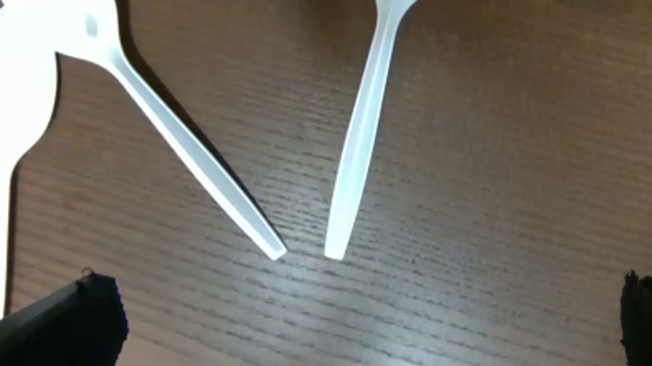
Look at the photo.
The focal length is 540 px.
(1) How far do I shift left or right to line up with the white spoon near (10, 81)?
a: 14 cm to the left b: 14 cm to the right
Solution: a
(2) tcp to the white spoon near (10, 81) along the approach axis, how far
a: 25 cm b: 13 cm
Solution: b
